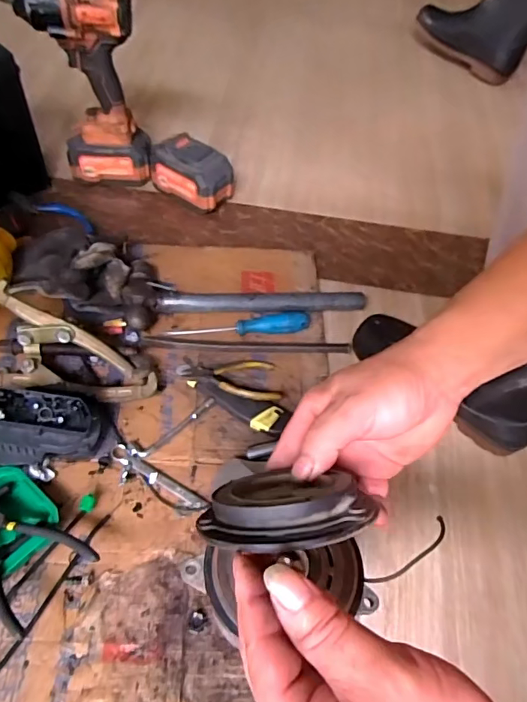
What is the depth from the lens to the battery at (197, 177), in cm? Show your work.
Edge pixels: (150, 151), (233, 191)
True size parallel to the image plane ≈ 15.1 cm
Apparent size = sqrt((233 - 150)^2 + (191 - 151)^2) = 92 px
Focal length ≈ 500 px
Distance = focal length * true size / apparent size = 500 * 15.1 / 92 = 82.1 cm
